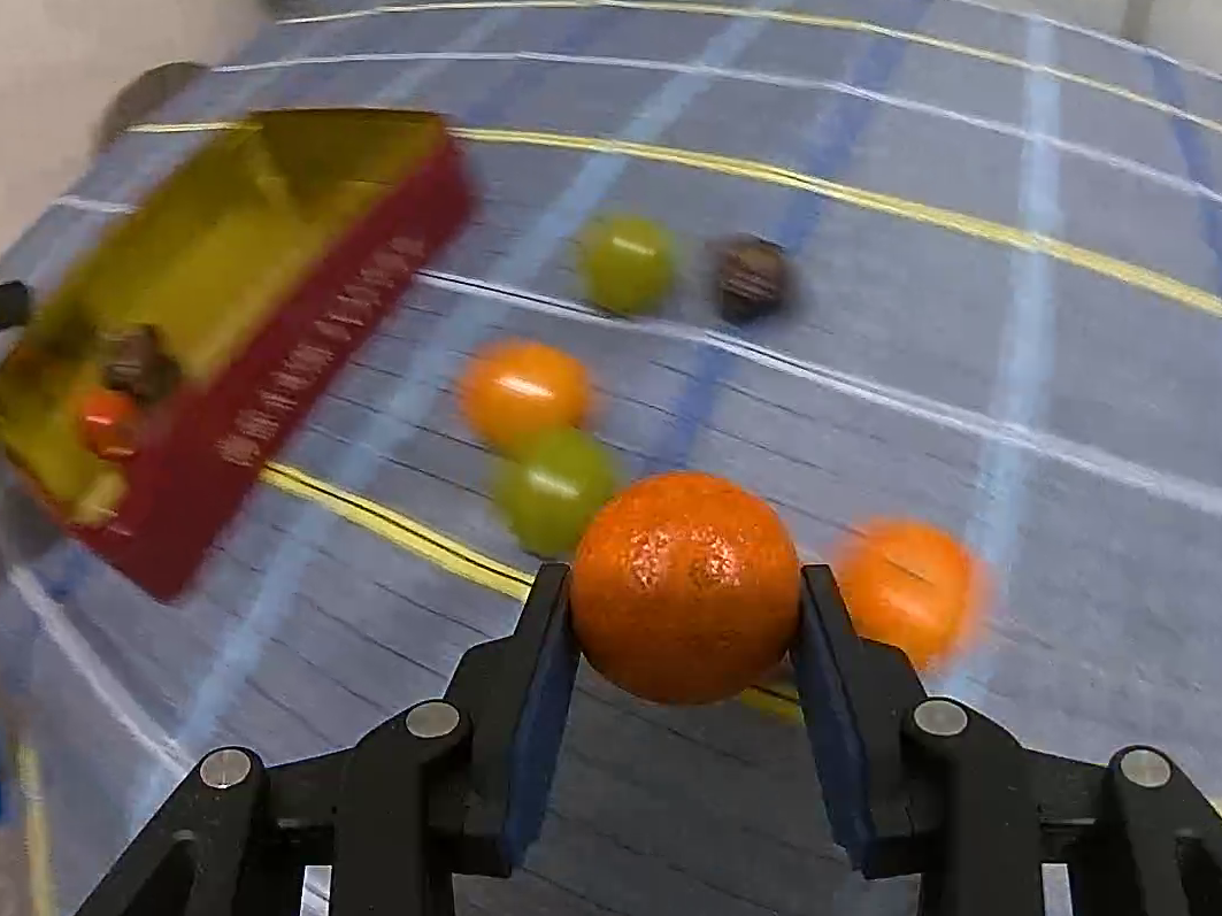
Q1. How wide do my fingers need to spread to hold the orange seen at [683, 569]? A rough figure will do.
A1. approx. 4 cm

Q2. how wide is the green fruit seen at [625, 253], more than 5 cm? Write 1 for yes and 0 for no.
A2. 0

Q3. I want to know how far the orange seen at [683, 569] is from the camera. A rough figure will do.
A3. approx. 10 cm

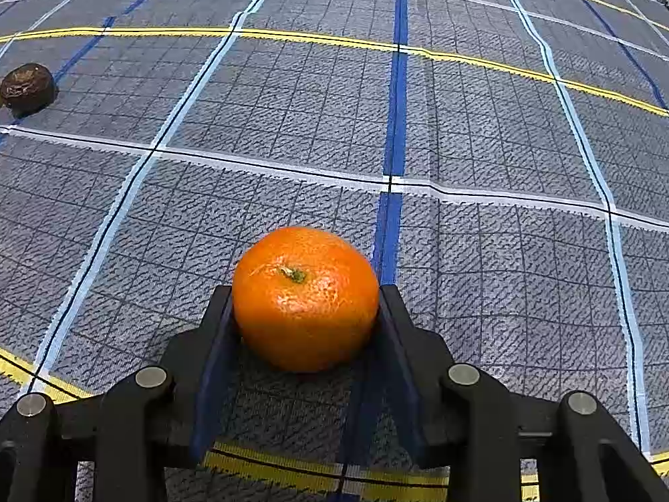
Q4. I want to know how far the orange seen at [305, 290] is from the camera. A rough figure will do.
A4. approx. 10 cm

